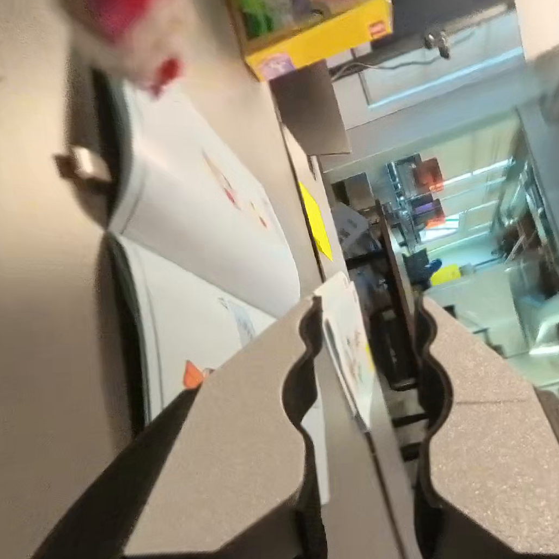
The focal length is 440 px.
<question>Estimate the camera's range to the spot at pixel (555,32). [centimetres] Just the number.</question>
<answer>70.2</answer>
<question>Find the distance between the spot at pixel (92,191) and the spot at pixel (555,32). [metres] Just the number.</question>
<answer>0.823</answer>
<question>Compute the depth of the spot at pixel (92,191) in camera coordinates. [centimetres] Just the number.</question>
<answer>18.3</answer>
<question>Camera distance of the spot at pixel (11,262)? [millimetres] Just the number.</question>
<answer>139</answer>
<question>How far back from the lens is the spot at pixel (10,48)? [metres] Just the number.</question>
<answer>0.174</answer>
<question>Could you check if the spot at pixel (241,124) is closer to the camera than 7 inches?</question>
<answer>No.</answer>
